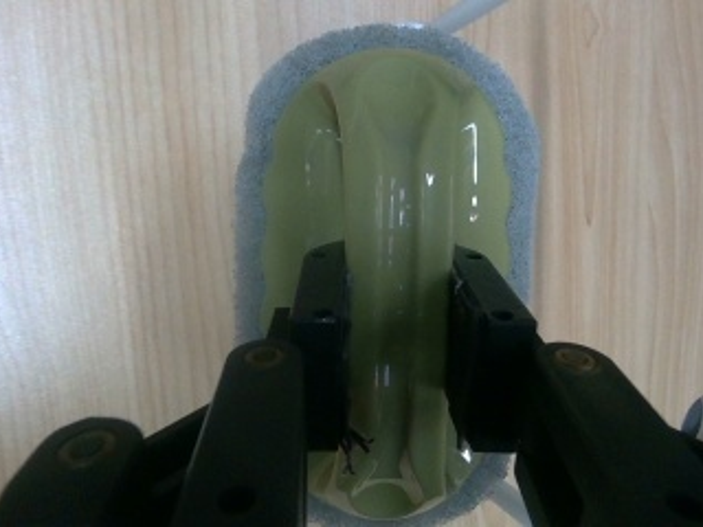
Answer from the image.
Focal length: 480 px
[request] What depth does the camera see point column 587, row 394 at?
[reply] 6.4 cm.
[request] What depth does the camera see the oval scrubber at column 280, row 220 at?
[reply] 10.1 cm.
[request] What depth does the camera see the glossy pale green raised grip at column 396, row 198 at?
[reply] 8.7 cm.
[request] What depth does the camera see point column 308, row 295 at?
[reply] 8.1 cm.
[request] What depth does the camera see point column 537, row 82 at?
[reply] 23.3 cm.
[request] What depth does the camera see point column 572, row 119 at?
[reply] 24.4 cm.
